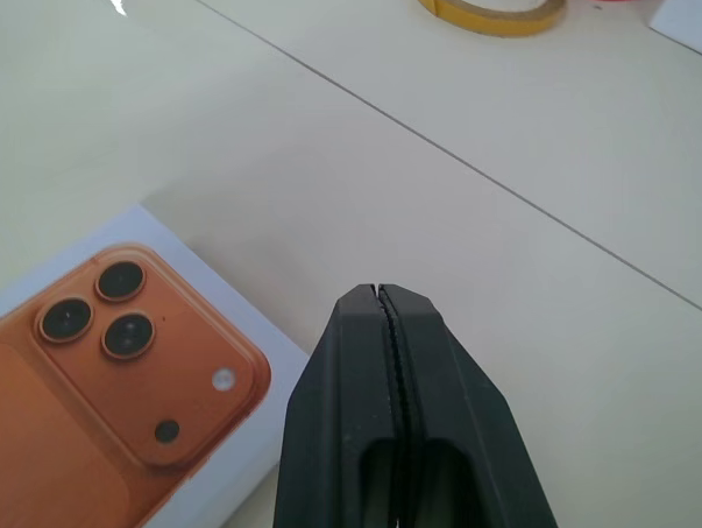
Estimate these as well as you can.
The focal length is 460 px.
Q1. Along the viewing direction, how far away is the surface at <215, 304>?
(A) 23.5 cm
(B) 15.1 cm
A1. (B)

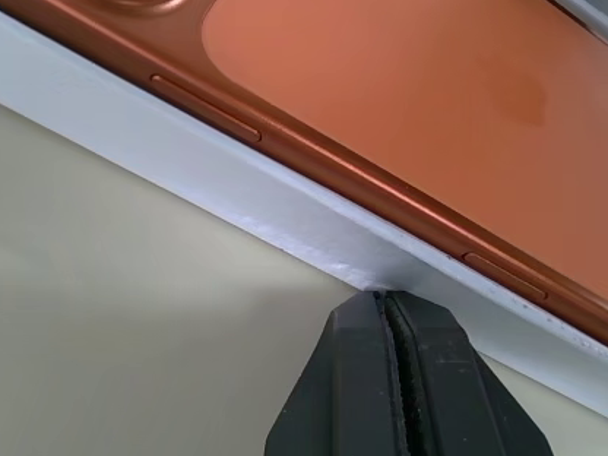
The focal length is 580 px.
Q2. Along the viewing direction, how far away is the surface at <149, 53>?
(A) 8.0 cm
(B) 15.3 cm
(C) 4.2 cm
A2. (A)

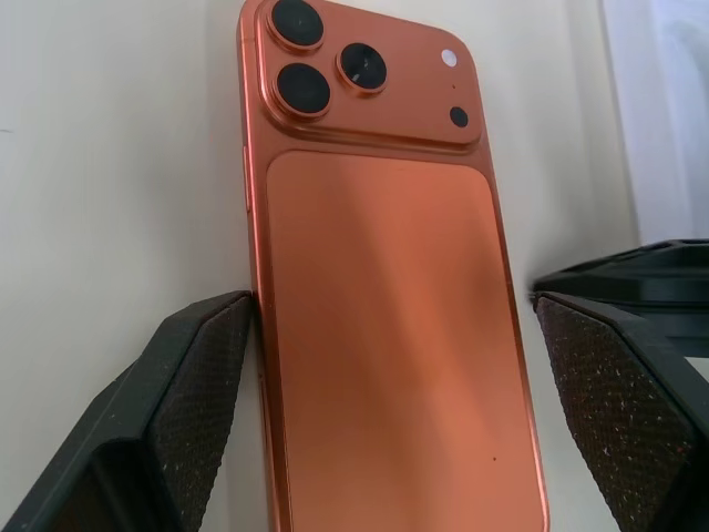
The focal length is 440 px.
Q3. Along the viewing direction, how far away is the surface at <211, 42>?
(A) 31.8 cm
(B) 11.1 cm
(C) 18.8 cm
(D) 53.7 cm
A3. (B)

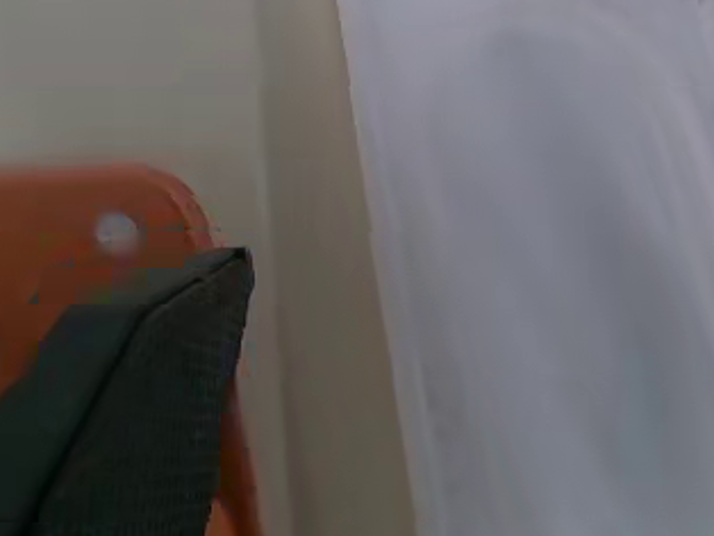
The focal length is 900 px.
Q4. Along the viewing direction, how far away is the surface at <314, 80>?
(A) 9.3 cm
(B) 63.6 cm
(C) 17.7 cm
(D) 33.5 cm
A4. (C)

